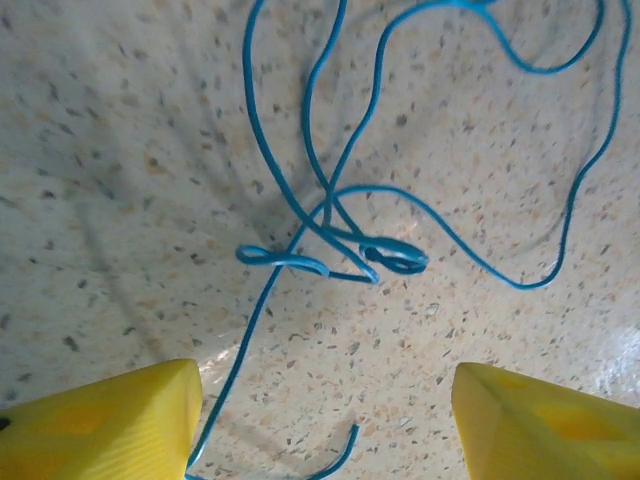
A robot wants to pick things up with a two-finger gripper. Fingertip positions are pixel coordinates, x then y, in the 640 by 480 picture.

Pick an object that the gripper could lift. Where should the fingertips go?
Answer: [[307, 351], [396, 150]]

